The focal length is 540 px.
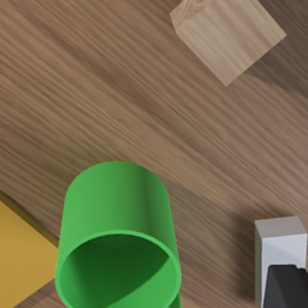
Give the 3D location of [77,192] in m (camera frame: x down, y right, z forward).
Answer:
(0.029, -0.058, 0.415)

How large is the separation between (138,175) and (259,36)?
0.144 m

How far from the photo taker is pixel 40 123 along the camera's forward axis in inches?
16.24

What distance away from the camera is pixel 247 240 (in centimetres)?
48.2

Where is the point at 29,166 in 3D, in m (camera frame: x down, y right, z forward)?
(0.010, -0.099, 0.430)

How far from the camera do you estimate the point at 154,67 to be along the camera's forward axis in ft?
1.304

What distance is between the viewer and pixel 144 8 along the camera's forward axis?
0.376 metres

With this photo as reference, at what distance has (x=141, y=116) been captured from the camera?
1.365 feet

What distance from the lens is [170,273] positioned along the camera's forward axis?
0.402 m

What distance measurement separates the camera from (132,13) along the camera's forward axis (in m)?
0.377

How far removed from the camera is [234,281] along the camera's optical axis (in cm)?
50.4

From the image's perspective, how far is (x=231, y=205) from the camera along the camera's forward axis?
1.517ft

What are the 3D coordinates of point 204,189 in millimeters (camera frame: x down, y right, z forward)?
(29, 41, 452)
